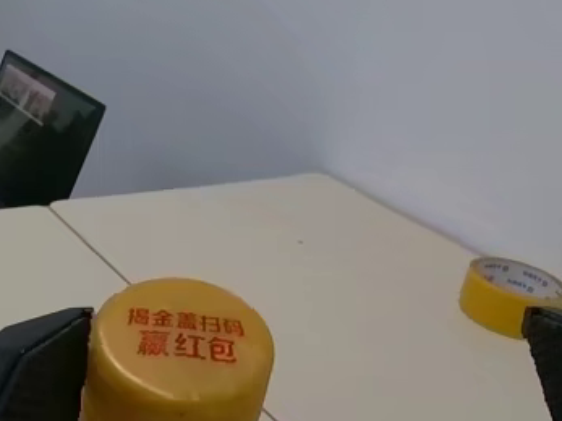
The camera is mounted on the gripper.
Judging by eye, the point at (365,203) is 83 centimeters from the camera.
Measured from the camera, the point at (94,259) is 55 centimeters away.
The camera is separated from the point at (110,259) by 56 centimeters.
Checking the point at (323,416) against the point at (39,376), the one with less depth is the point at (39,376).
